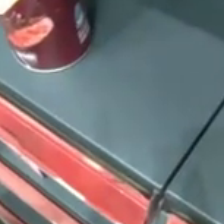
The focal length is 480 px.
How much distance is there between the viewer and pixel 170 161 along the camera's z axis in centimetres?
32.8

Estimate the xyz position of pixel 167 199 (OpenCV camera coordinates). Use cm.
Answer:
(3.6, 5.5, 31.9)

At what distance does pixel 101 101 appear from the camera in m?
0.356

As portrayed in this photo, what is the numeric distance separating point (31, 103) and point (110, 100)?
60mm

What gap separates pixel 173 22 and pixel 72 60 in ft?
0.285

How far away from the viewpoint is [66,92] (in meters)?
0.363

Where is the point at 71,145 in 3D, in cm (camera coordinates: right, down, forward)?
(-2.9, 2.2, 34.4)

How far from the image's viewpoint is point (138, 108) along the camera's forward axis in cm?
34.9

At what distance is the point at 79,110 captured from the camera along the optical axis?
1.164 ft

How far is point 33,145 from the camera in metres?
0.376

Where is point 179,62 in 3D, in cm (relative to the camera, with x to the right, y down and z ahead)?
(5.1, -3.9, 36.3)

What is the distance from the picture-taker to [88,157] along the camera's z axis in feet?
1.110

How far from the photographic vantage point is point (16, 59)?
38.4 cm

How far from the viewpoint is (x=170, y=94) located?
1.152 feet

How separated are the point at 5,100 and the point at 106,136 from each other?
3.40 inches
